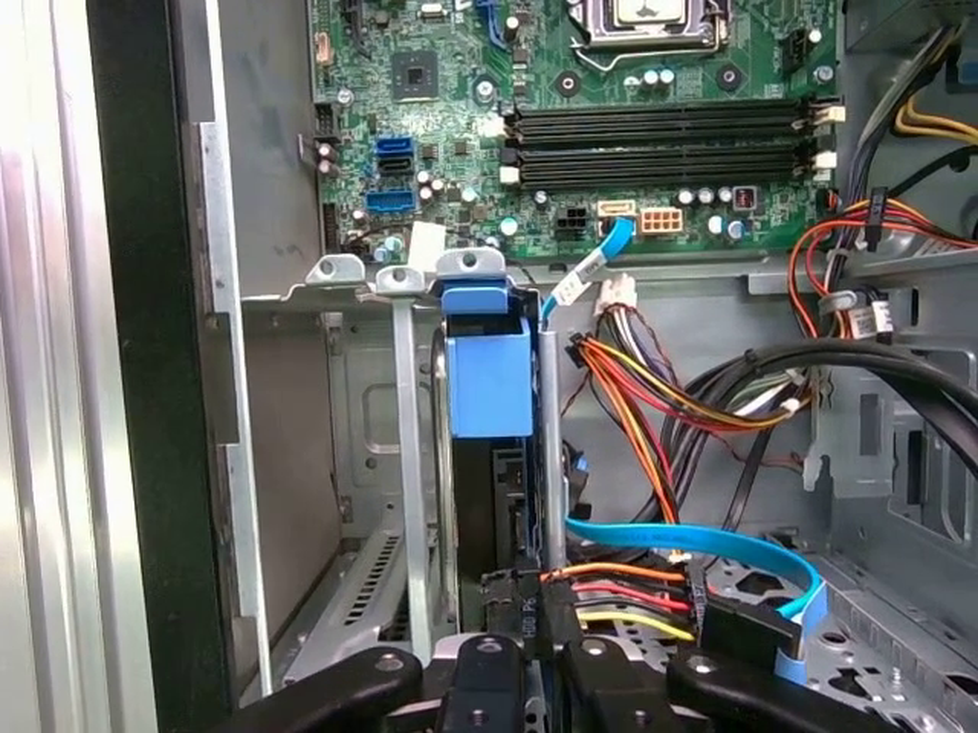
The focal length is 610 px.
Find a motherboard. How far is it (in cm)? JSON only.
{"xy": [514, 122], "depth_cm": 28.3}
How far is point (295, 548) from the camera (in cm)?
24.2
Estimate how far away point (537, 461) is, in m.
0.172
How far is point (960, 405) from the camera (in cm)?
20.1
